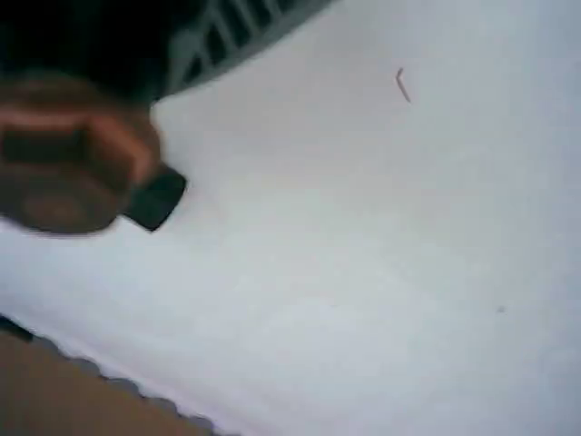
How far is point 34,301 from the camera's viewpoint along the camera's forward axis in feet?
0.73

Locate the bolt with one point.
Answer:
[64, 173]

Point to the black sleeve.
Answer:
[156,197]

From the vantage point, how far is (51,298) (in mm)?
223
